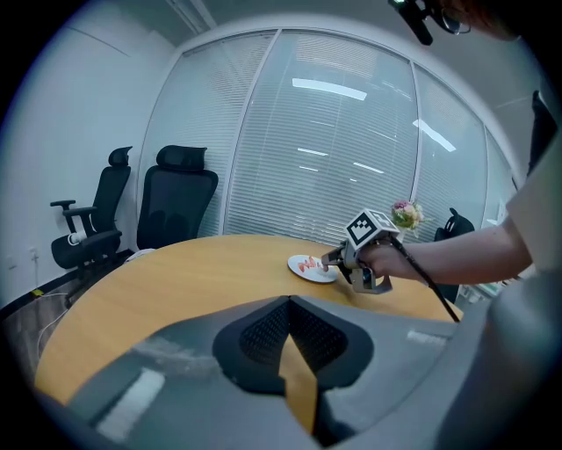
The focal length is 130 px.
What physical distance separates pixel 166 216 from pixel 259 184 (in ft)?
1.917

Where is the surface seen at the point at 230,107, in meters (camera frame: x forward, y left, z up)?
(0.647, 0.337, 0.757)

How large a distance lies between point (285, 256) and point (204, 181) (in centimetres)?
62.6

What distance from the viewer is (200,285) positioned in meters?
0.223

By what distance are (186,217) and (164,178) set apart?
0.298 meters

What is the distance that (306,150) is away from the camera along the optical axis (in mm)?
659

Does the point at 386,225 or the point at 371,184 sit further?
the point at 371,184

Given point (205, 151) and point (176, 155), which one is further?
point (205, 151)

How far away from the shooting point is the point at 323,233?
2.407 feet

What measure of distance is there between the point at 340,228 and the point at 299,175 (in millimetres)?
374

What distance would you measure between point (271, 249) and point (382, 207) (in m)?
0.663

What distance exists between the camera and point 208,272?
0.873 ft

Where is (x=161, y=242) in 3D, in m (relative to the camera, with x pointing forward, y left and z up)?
(0.618, 0.722, -0.096)

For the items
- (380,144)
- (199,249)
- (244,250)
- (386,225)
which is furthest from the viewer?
(380,144)

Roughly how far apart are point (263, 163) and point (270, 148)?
94 mm

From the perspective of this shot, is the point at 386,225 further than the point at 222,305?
Yes

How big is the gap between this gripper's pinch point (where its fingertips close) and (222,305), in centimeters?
16.1

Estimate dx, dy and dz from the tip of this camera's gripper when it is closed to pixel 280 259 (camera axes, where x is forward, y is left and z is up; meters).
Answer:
(0.303, 0.017, -0.054)

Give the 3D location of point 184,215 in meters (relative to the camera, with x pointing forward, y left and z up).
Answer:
(0.649, 0.556, 0.058)

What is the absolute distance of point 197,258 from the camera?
30.4 centimetres

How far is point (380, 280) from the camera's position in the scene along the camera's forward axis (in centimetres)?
37.5

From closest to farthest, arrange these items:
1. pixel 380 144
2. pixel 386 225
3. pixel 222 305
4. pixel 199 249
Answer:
pixel 222 305
pixel 386 225
pixel 199 249
pixel 380 144

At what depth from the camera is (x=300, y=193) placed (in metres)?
0.710

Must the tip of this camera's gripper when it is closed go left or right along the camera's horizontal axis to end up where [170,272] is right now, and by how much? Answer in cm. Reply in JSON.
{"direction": "left", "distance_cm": 24.7}

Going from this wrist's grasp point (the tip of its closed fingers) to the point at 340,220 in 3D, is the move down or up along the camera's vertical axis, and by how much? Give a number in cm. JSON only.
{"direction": "up", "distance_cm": 8.6}

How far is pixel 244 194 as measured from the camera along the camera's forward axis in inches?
29.72

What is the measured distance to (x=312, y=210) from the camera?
0.719m
